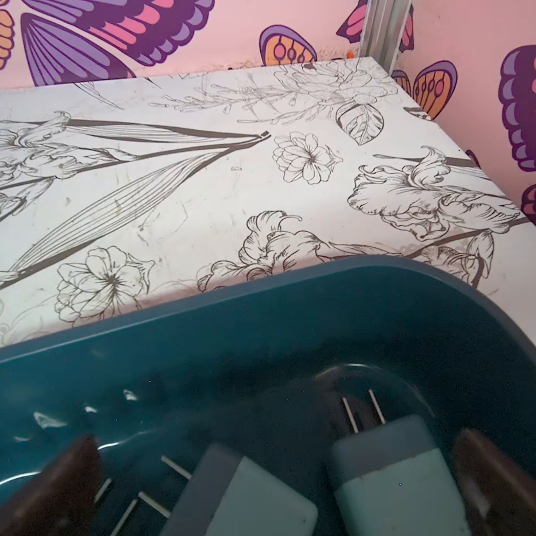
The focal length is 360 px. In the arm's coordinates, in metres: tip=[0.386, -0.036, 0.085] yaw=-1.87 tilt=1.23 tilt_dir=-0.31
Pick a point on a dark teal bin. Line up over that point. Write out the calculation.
Dark teal bin: at (220, 366)
Going straight down, the gripper lands at: (276, 501)
Error right in the picture ≈ -0.026 m
Error up in the picture ≈ 0.045 m
Picture right, in the arm's axes = (cos(yaw), sin(yaw)) = (cos(-1.87), sin(-1.87)) = (-0.295, -0.956)
Picture up, in the arm's axes = (-sin(yaw), cos(yaw)) = (0.956, -0.295)
Move = error right * picture right + error up * picture up = -0.026 * (-0.295, -0.956) + 0.045 * (0.956, -0.295) = (0.051, 0.012) m
Goal = tip + move = (0.386, -0.036) + (0.051, 0.012) = (0.437, -0.024) m
Distance to move = sqrt(0.051^2 + 0.012^2) = 0.052 m
Lined up to begin with (within 0.02 m)? 0.052 >= 0.02, so no
